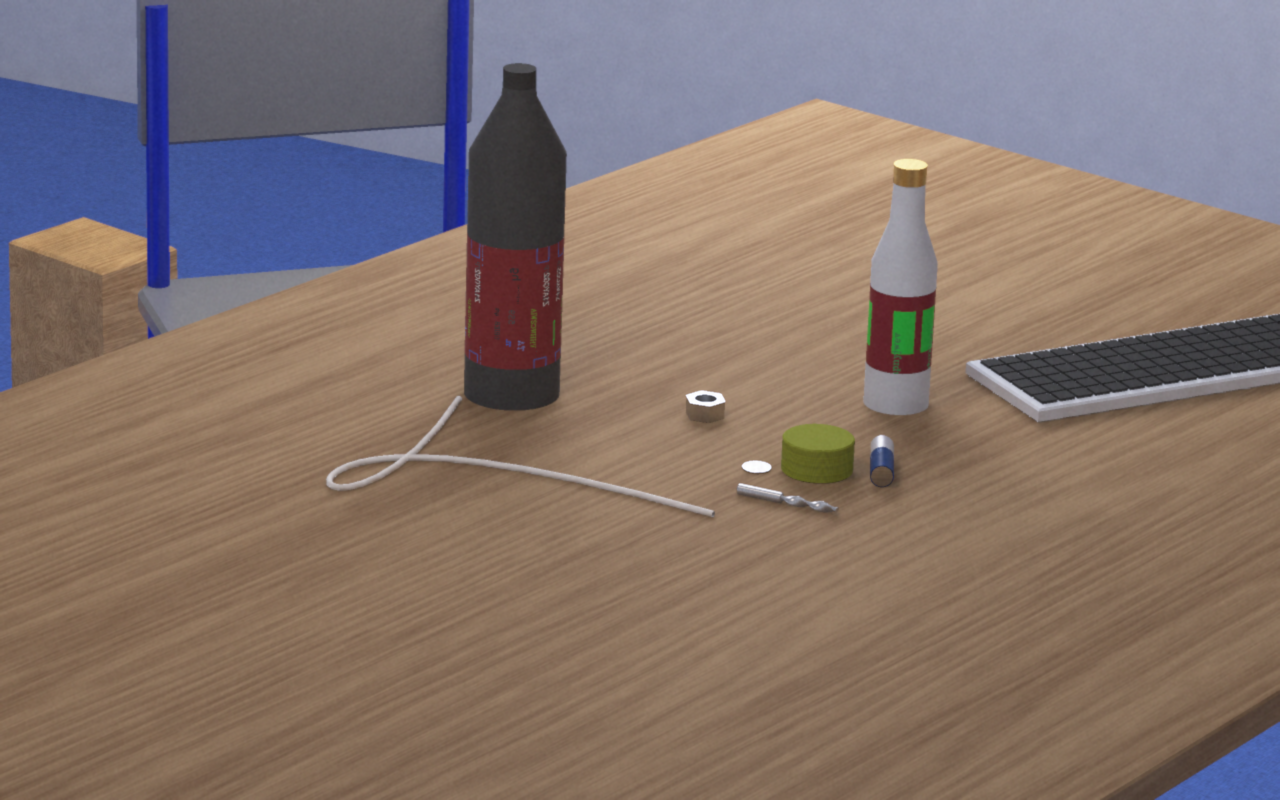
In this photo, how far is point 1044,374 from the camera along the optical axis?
12.867 feet

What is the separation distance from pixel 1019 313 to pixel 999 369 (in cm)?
20.0

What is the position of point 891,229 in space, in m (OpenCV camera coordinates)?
(0.227, -0.154, 3.814)

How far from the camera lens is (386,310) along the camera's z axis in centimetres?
406.4

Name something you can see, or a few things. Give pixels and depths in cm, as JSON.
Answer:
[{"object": "battery", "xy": [882, 461], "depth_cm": 370.1}, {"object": "keyboard", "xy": [1136, 369], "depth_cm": 394.2}]

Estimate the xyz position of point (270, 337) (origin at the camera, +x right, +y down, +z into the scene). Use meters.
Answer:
(-0.348, -0.059, 3.987)

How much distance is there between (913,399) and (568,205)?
636mm

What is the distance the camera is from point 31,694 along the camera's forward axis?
3260mm

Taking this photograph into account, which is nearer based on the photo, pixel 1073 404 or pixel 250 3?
pixel 1073 404

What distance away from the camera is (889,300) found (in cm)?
382.2

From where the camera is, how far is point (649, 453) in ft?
12.317

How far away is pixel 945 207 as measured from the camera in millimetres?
4403

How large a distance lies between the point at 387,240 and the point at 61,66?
95.8 cm

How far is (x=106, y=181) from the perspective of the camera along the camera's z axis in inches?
275.71

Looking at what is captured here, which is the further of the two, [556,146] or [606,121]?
[606,121]

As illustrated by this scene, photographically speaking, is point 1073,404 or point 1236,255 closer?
point 1073,404

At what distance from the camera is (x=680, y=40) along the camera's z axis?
6862mm

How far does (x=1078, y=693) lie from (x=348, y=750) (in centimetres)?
58.2
